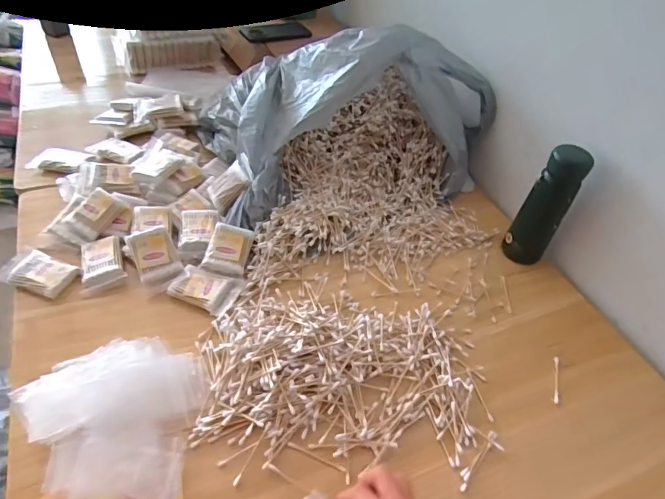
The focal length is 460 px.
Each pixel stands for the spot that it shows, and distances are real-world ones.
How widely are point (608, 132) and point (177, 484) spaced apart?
0.643m

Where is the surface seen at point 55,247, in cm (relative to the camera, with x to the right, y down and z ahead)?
(-38.8, -0.3, 64.0)

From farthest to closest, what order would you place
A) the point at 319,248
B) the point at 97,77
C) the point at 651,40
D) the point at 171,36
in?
1. the point at 97,77
2. the point at 171,36
3. the point at 319,248
4. the point at 651,40

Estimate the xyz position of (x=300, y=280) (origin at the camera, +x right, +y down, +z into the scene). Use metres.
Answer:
(-0.045, 0.043, 0.641)

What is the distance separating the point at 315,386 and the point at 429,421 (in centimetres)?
13.5

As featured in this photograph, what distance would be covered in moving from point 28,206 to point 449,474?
2.312 ft

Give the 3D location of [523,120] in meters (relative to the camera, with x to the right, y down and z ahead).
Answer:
(0.298, -0.202, 0.713)

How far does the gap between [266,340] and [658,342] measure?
466mm

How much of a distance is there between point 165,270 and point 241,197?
0.154m

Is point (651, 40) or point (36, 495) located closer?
point (36, 495)

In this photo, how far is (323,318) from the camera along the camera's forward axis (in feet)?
1.858

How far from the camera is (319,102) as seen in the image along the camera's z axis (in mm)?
721

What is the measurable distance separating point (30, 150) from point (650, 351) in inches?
39.77

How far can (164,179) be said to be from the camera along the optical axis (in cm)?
70.9

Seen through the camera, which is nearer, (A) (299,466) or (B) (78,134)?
(A) (299,466)

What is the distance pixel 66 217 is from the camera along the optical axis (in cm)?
64.4

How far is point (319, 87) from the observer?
73.7 centimetres

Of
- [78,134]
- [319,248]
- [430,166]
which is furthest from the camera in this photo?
[78,134]

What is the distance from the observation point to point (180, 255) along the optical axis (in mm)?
640

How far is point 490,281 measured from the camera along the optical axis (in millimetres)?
653

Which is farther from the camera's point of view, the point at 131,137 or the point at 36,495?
the point at 131,137

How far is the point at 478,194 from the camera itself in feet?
2.594

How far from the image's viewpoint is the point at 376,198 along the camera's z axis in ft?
2.447
